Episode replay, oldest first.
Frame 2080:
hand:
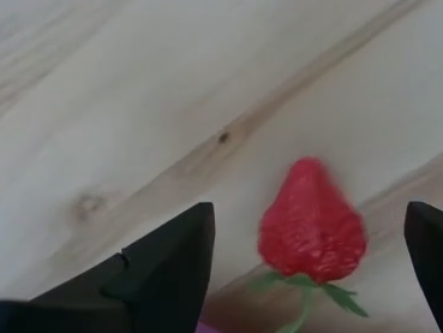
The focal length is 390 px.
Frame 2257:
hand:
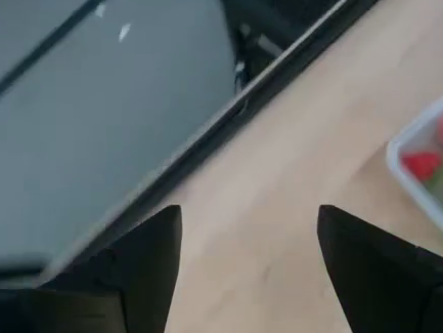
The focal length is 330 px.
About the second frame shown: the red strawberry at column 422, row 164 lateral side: right
